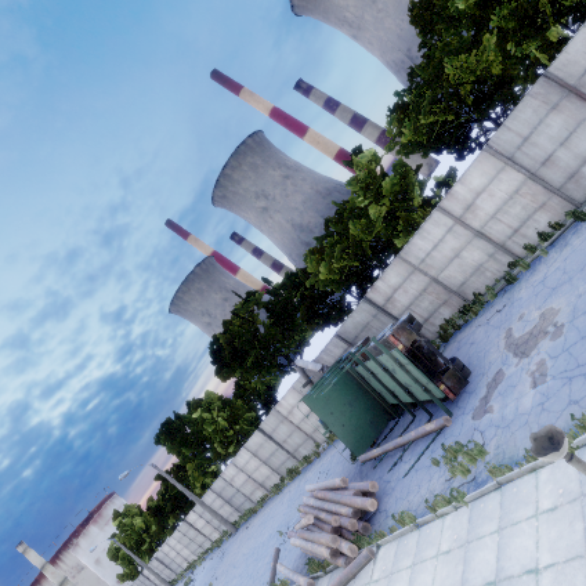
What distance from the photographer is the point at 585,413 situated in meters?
9.11

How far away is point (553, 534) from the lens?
26.5 ft

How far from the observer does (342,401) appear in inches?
758

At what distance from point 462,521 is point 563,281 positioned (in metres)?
7.31

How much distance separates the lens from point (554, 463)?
29.7 feet

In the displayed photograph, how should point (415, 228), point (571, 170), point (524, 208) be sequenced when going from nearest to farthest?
point (571, 170) < point (524, 208) < point (415, 228)

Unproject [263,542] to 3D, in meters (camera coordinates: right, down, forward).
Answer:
(-1.81, 14.37, 26.78)

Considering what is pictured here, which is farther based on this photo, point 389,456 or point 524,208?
point 389,456

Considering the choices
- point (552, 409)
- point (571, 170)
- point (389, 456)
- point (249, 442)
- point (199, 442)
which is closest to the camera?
point (552, 409)

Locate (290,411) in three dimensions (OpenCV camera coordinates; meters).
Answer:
(-0.21, 7.29, 28.35)

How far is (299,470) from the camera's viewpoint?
29.2 meters

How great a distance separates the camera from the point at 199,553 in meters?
47.4

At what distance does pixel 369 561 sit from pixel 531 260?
1122cm

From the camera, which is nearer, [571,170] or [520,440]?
[520,440]

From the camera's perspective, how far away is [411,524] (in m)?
12.3

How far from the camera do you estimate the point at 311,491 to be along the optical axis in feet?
69.2

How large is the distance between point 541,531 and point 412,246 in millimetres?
11988

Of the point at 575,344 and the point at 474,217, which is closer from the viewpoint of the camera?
the point at 575,344

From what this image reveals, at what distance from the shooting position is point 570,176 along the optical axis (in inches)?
591

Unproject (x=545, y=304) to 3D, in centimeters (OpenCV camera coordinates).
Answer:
(734, 29, 1334)

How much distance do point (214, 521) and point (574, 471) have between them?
130ft

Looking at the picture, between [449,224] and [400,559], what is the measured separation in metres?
11.5

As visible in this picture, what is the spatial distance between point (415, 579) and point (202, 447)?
36.1 m
